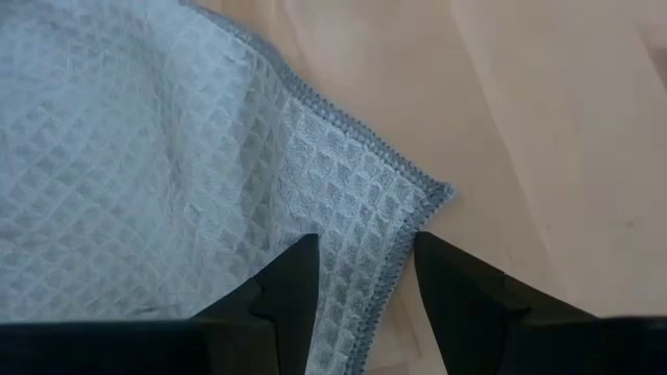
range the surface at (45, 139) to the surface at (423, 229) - 0.145 m.
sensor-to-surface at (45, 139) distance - 0.131 m.
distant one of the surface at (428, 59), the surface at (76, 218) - The surface at (76, 218).
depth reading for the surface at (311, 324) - 0.092 m.
